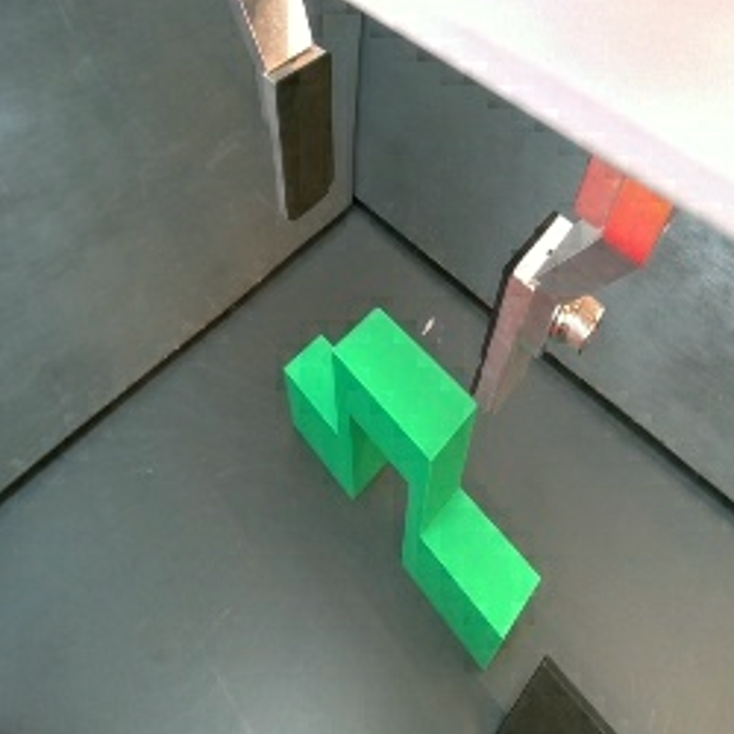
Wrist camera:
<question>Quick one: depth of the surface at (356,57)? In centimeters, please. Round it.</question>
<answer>41 cm</answer>
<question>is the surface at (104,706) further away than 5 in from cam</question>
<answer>yes</answer>
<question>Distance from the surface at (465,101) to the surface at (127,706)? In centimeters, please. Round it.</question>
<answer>36 cm</answer>
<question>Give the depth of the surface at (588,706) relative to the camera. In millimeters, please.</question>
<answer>197 mm</answer>
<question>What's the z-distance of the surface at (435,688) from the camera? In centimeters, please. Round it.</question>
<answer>23 cm</answer>
